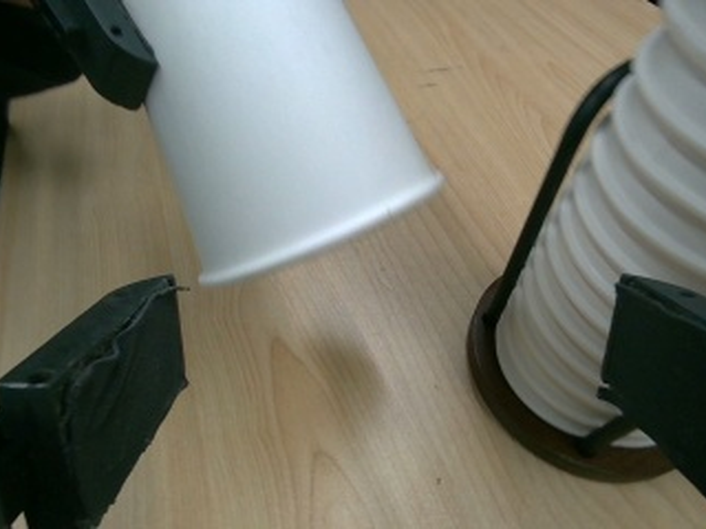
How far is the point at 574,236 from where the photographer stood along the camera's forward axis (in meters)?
0.152

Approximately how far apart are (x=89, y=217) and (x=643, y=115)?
26.5cm

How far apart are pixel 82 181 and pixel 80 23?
18.5 centimetres

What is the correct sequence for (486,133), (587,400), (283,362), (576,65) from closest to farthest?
(587,400)
(283,362)
(486,133)
(576,65)

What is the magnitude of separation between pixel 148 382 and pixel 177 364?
1.1 centimetres

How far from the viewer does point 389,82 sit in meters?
0.374

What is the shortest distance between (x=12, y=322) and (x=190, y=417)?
0.101 m

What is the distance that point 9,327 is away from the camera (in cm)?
21.9

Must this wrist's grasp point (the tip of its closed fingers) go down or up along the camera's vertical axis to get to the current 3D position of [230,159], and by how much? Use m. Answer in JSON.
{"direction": "up", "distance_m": 0.033}

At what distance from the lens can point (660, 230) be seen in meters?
0.120

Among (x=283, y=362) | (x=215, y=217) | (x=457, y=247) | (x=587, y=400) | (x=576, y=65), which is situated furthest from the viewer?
(x=576, y=65)

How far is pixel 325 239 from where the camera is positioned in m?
0.121

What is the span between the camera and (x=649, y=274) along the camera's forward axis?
0.128 metres

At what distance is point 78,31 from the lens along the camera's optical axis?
0.125m

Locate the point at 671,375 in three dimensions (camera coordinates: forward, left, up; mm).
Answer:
(70, -47, -16)

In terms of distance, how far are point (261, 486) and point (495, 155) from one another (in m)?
0.248

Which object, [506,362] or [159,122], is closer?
[159,122]

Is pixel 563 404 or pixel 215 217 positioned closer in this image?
pixel 215 217

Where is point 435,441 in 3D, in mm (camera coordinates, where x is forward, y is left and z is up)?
(198, -34, -74)

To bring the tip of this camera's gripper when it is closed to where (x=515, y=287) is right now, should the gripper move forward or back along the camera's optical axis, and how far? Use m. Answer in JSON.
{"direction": "forward", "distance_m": 0.086}

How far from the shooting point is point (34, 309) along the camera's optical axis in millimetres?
226

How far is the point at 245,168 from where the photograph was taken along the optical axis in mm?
122

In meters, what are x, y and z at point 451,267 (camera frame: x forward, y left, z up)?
(0.258, -0.053, -0.002)

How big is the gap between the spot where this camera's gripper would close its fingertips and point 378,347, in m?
0.117

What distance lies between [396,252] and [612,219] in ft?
0.449

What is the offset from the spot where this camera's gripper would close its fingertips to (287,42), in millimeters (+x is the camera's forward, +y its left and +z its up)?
(8, 25, 62)

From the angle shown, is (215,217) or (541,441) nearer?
(215,217)
